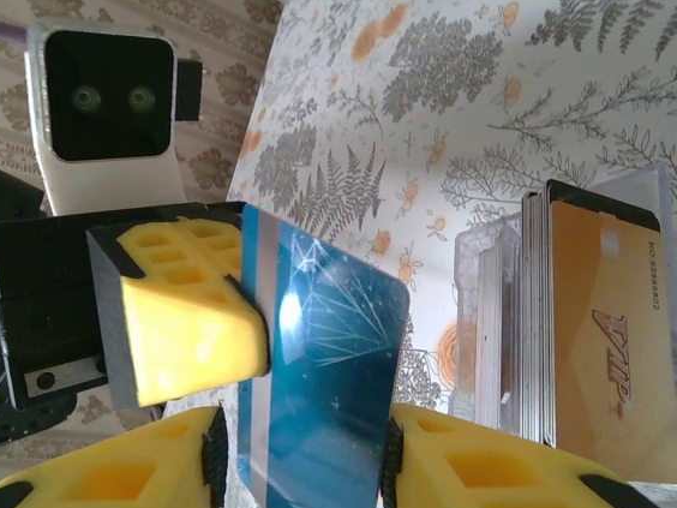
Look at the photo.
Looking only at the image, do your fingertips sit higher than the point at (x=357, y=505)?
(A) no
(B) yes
B
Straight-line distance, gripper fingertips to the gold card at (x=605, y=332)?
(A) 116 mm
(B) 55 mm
A
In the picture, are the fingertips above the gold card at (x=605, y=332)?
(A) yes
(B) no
B
